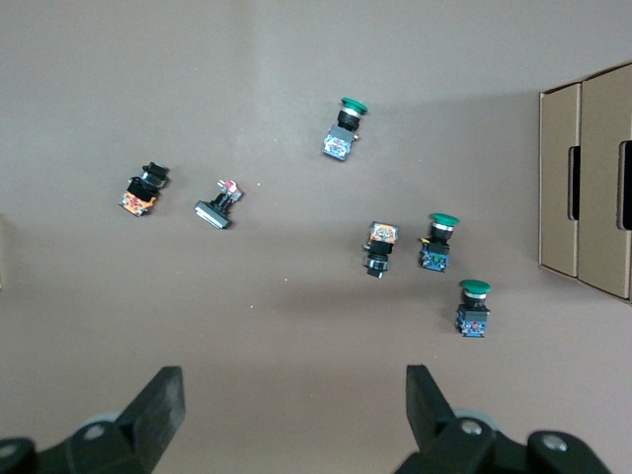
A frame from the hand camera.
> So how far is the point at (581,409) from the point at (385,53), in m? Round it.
~0.61 m
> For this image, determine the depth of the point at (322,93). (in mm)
526 mm.
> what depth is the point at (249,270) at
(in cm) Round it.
That's 57 cm.
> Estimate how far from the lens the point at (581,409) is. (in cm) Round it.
Roughly 59 cm from the viewpoint.
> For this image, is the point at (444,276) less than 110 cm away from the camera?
Yes
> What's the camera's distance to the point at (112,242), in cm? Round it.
57 cm or so.
